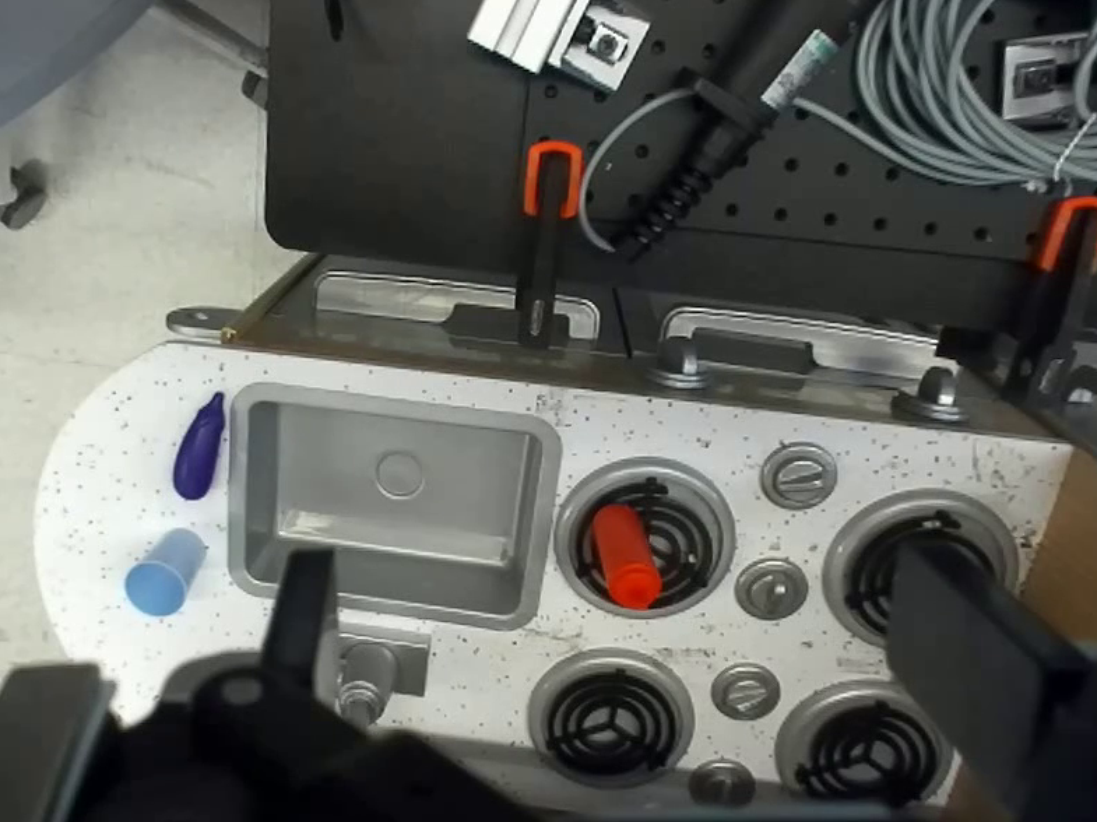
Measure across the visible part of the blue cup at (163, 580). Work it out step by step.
Physical span ≈ 7.4 cm
Edges: (137, 608), (201, 540)
Apparent span = √((201 - 137)² + (608 - 540)²) = 93 px
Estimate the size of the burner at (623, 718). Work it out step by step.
Physical span ≈ 12.9 cm
Edges: (528, 718), (691, 718)
Apparent span = 691 - 528 = 163 px
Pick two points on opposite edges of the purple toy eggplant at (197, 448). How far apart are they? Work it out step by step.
Physical span ≈ 7.7 cm
Edges: (187, 499), (208, 401)
Apparent span = √((208 - 187)² + (499 - 401)²) = 100 px
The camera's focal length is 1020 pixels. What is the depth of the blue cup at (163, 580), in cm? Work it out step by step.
Depth = focal length × physical span / apparent span = 1020 × 7.4 / 93 = 81.2 cm
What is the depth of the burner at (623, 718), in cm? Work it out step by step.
Depth = focal length × physical span / apparent span = 1020 × 12.9 / 163 = 80.7 cm
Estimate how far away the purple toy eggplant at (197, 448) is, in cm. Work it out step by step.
Depth = focal length × physical span / apparent span = 1020 × 7.7 / 100 = 78.5 cm
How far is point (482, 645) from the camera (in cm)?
82.3
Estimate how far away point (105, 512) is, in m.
0.827
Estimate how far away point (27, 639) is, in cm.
159.8
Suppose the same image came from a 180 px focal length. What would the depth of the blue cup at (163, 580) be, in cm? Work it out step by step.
Depth = focal length × physical span / apparent span = 180 × 7.4 / 93 = 14.3 cm
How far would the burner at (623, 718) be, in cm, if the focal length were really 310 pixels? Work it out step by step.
Depth = focal length × physical span / apparent span = 310 × 12.9 / 163 = 24.5 cm
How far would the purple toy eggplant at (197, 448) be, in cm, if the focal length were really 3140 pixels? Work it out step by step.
Depth = focal length × physical span / apparent span = 3140 × 7.7 / 100 = 241.8 cm
